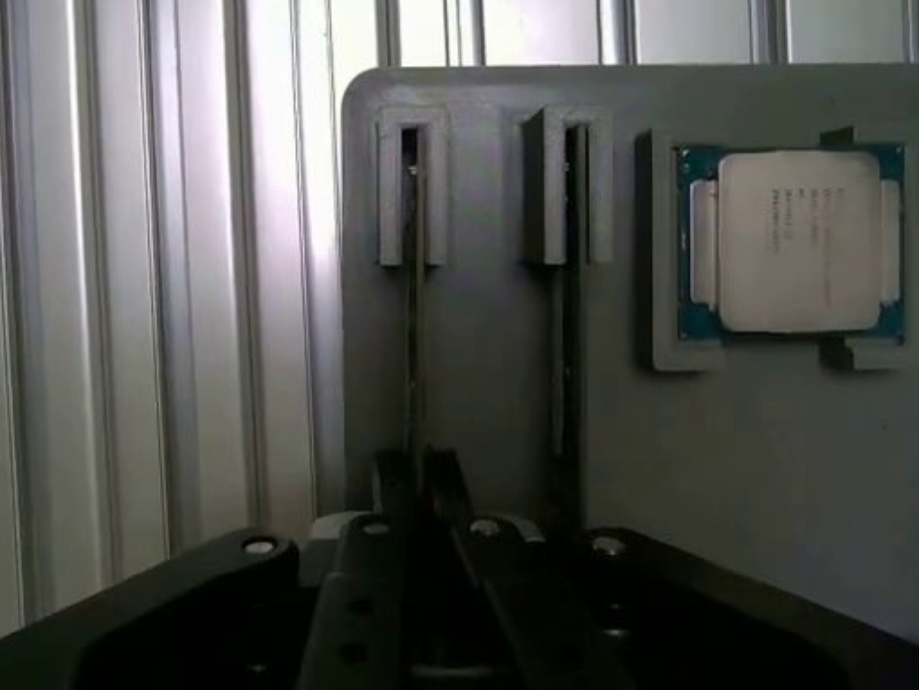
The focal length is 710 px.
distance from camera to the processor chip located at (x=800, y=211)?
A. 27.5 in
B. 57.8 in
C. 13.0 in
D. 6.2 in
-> D. 6.2 in
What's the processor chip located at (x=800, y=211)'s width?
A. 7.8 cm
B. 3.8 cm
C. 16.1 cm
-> B. 3.8 cm
